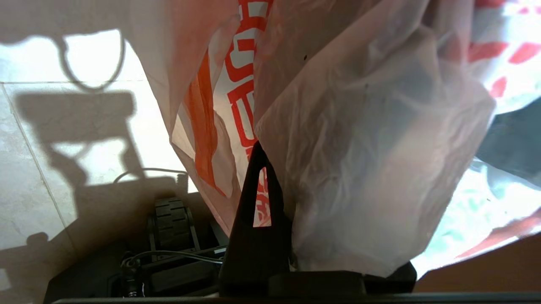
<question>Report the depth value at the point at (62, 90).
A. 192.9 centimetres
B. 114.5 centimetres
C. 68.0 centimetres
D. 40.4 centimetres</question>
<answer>D.</answer>
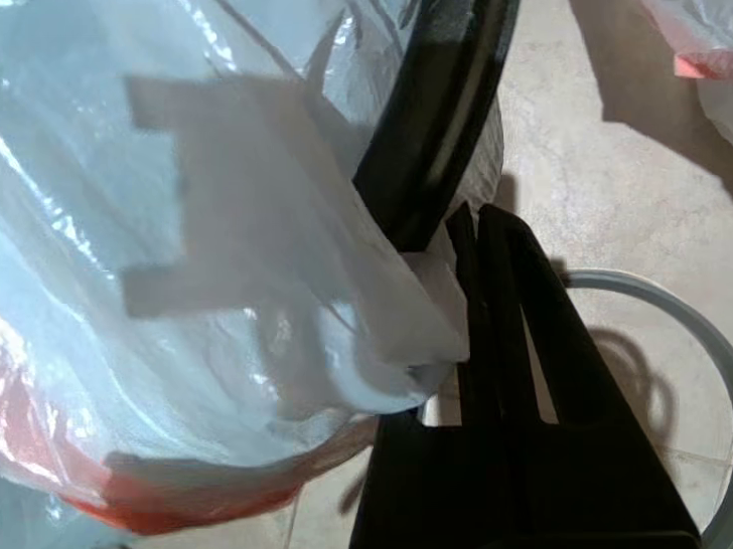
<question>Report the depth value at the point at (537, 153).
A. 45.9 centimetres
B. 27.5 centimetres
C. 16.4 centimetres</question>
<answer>A.</answer>
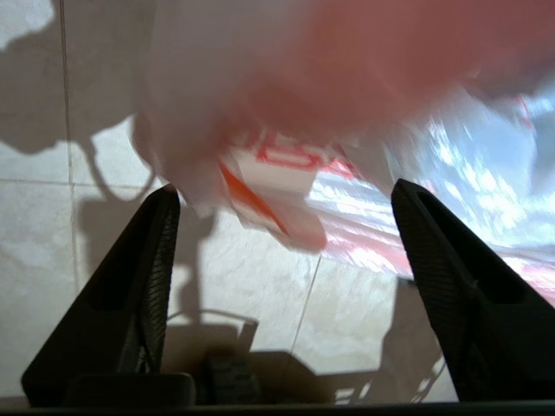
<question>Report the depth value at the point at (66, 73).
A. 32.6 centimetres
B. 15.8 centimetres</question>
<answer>A.</answer>
